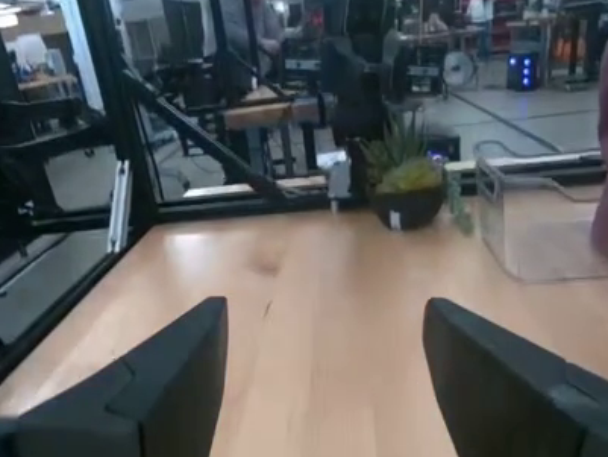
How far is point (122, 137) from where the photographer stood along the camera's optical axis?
2.392ft

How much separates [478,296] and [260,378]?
0.204 metres

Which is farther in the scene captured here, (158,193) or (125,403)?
(158,193)

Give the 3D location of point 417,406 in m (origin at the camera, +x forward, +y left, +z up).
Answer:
(0.323, -0.075, -0.117)

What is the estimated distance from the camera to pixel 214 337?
8.8cm

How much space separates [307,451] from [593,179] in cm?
59.7

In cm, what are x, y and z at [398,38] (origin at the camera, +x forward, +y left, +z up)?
(54.6, -10.2, 20.6)

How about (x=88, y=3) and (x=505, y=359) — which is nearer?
(x=505, y=359)

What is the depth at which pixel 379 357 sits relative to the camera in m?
0.375

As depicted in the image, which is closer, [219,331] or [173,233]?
[219,331]

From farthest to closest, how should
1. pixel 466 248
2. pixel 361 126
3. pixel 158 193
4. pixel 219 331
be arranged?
pixel 158 193, pixel 361 126, pixel 466 248, pixel 219 331

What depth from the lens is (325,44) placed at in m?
0.564

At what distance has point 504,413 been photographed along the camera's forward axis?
2.98 inches

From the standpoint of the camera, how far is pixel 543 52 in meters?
3.624

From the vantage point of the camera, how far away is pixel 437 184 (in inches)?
24.06

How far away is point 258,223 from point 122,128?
25.5cm

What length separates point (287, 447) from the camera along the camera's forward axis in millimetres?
305

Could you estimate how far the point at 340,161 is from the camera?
2.182 ft

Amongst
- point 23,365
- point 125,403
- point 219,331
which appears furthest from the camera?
point 23,365

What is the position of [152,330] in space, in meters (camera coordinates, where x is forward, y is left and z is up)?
(0.458, 0.143, -0.096)

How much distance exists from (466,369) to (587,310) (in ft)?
1.202

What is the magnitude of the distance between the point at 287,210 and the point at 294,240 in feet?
0.400

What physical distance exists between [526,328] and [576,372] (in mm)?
344
